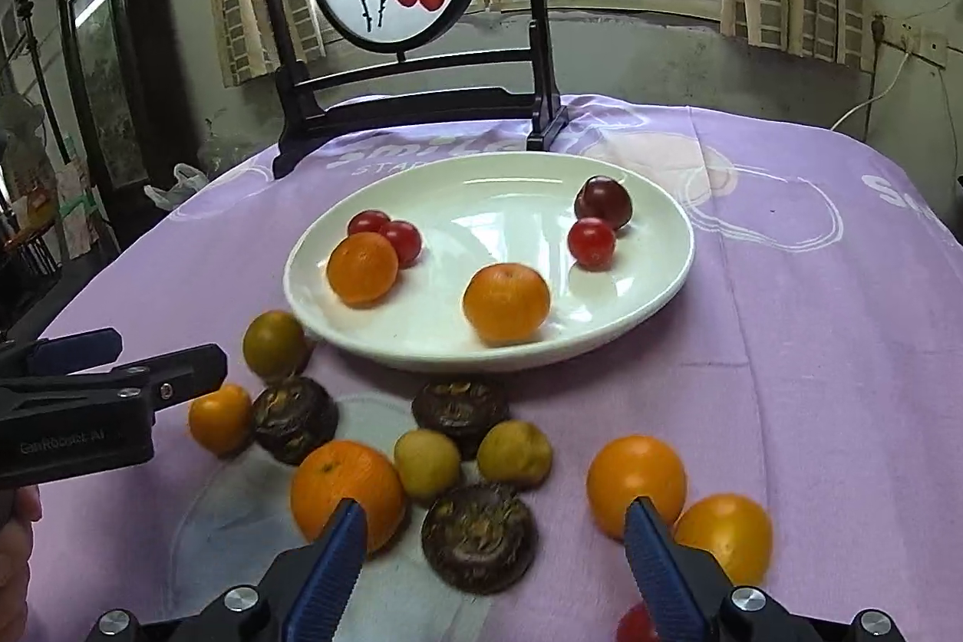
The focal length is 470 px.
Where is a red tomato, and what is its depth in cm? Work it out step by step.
Position in the image: (591, 241)
Edge pixels: (568, 243), (615, 243)
Size in the image = 615 - 568 = 47 px
True size ≈ 2.8 cm
Distance from the camera = focal length · true size / size in the image = 470 · 2.8 / 47 = 28.0 cm
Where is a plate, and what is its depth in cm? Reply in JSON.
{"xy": [479, 209], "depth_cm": 34.9}
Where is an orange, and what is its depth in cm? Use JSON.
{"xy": [629, 469], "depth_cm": 15.6}
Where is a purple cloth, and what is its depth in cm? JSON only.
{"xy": [838, 369], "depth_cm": 20.6}
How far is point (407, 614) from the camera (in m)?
0.157
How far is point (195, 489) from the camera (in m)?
0.204
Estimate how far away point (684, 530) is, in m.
0.144
